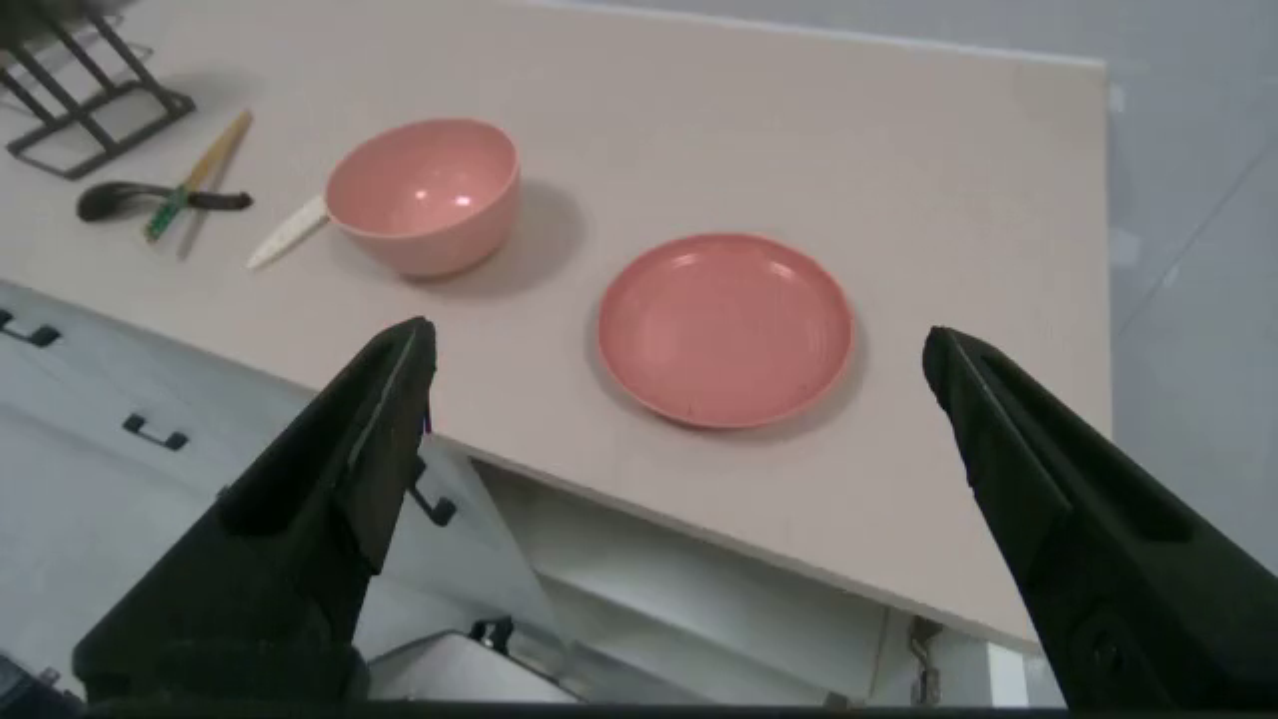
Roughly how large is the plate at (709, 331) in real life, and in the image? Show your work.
Physical span ~ 17.1 cm
Endpoints: (596, 331), (853, 331)
Span in the image = 853 - 596 = 257 px
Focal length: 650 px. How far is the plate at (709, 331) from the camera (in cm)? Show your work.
Depth = focal length * physical span / span in the image = 650 * 17.1 / 257 = 43.2 cm
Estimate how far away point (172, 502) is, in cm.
132.3
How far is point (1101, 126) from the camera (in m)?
0.576
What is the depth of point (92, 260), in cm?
55.9
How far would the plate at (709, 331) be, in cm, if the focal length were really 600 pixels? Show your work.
Depth = focal length * physical span / span in the image = 600 * 17.1 / 257 = 39.9 cm
